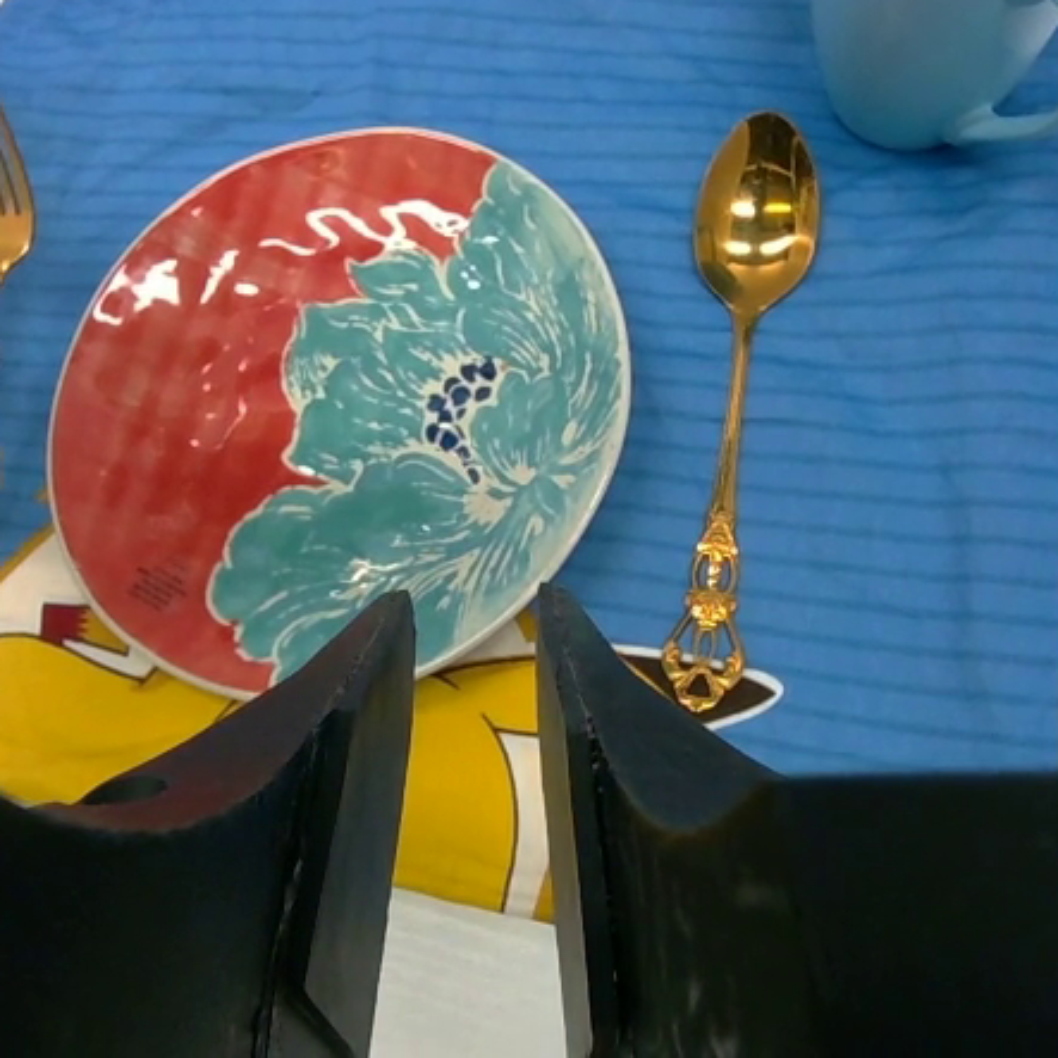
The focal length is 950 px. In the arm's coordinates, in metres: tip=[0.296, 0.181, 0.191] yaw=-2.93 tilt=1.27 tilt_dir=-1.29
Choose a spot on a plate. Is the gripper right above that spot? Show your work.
Plate: pixel (345, 388)
Spot straight below the gripper: (609, 741)
Offset right in the image ≈ -0.088 m
Offset up in the image ≈ 0.127 m
Image right, in the arm's axes = (cos(yaw), sin(yaw)) = (cos(-2.93), sin(-2.93)) = (-0.978, -0.210)
Image up, in the arm's axes = (-sin(yaw), cos(yaw)) = (0.210, -0.978)
Move = offset right × image right + offset up × image up = -0.088 × (-0.978, -0.210) + 0.127 × (0.210, -0.978) = (0.113, -0.106) m
New position = tip + move = (0.296, 0.181) + (0.113, -0.106) = (0.409, 0.075) m
Distance to move = √(0.113² + (-0.106)²) = 0.155 m
Lined up (within 0.02 m)? 0.155 ≥ 0.02, so no
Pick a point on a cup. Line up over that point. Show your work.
Cup: pixel (939, 5)
Spot straight below the gripper: (609, 741)
Offset right in the image ≈ 0.115 m
Offset up in the image ≈ 0.185 m
Image right, in the arm's axes = (cos(yaw), sin(yaw)) = (cos(-2.93), sin(-2.93)) = (-0.978, -0.210)
Image up, in the arm's axes = (-sin(yaw), cos(yaw)) = (0.210, -0.978)
Move = offset right × image right + offset up × image up = 0.115 × (-0.978, -0.210) + 0.185 × (0.210, -0.978) = (-0.074, -0.205) m
New position = tip + move = (0.296, 0.181) + (-0.074, -0.205) = (0.222, -0.024) m
Distance to move = √((-0.074)² + (-0.205)²) = 0.218 m
Lined up before the move (within 0.02 m)? 0.218 ≥ 0.02, so no
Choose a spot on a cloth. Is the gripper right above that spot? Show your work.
Cloth: pixel (600, 60)
Spot straight below the gripper: (609, 741)
Offset right in the image ≈ 0.014 m
Offset up in the image ≈ 0.256 m
Image right, in the arm's axes = (cos(yaw), sin(yaw)) = (cos(-2.93), sin(-2.93)) = (-0.978, -0.210)
Image up, in the arm's axes = (-sin(yaw), cos(yaw)) = (0.210, -0.978)
Move = offset right × image right + offset up × image up = 0.014 × (-0.978, -0.210) + 0.256 × (0.210, -0.978) = (0.040, -0.253) m
New position = tip + move = (0.296, 0.181) + (0.040, -0.253) = (0.336, -0.072) m
Distance to move = √(0.040² + (-0.253)²) = 0.256 m
Lined up (within 0.02 m)? 0.256 ≥ 0.02, so no
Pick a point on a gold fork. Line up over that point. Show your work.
Gold fork: pixel (1, 180)
Spot straight below the gripper: (609, 741)
Offset right in the image ≈ -0.245 m
Offset up in the image ≈ 0.241 m
Image right, in the arm's axes = (cos(yaw), sin(yaw)) = (cos(-2.93), sin(-2.93)) = (-0.978, -0.210)
Image up, in the arm's axes = (-sin(yaw), cos(yaw)) = (0.210, -0.978)
Move = offset right × image right + offset up × image up = -0.245 × (-0.978, -0.210) + 0.241 × (0.210, -0.978) = (0.290, -0.184) m
New position = tip + move = (0.296, 0.181) + (0.290, -0.184) = (0.586, -0.003) m
Distance to move = √(0.290² + (-0.184)²) = 0.343 m
Lined up before the move (within 0.02 m)? 0.343 ≥ 0.02, so no
